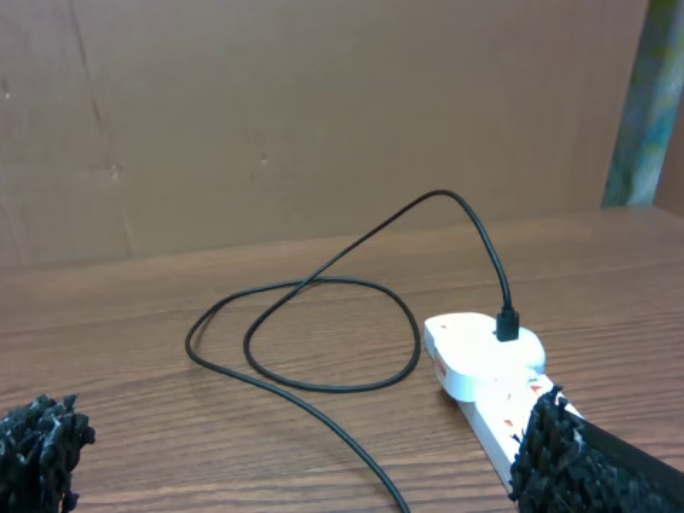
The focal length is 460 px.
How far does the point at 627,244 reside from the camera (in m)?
0.582

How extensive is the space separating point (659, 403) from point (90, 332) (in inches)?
19.37

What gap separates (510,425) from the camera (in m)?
0.300

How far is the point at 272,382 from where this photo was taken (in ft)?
1.242

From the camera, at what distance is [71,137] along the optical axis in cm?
53.9

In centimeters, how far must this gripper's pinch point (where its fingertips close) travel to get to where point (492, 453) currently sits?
24.8

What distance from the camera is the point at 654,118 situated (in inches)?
25.87

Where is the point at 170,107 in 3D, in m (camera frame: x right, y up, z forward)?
(-0.210, 0.182, 0.545)

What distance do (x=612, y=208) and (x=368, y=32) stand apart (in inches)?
16.87

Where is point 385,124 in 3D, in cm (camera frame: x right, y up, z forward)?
(5.4, 16.8, 59.6)

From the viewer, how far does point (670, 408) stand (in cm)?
34.2

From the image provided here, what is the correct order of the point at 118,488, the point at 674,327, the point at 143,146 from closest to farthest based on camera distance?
the point at 118,488
the point at 674,327
the point at 143,146

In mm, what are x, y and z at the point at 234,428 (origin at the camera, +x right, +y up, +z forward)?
(-79, -126, 333)

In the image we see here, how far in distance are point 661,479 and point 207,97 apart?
22.43 inches

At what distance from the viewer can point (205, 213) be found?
0.604 metres

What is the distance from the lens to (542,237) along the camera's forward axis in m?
0.615

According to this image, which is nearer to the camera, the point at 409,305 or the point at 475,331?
the point at 475,331

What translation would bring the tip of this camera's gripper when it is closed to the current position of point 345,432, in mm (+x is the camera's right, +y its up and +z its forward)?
(10, -82, 213)

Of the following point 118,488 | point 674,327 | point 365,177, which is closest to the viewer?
point 118,488

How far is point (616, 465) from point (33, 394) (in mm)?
432

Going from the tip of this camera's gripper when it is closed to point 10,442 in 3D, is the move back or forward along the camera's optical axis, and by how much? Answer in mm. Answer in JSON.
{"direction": "back", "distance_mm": 25}

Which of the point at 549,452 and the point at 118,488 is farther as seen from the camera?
the point at 118,488

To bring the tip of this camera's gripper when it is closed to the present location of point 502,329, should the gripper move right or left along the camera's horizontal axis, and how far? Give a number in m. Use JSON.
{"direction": "right", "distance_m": 0.115}

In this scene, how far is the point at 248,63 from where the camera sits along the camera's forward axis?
21.25 inches

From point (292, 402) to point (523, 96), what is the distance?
0.495 metres

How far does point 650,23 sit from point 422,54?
0.288 m
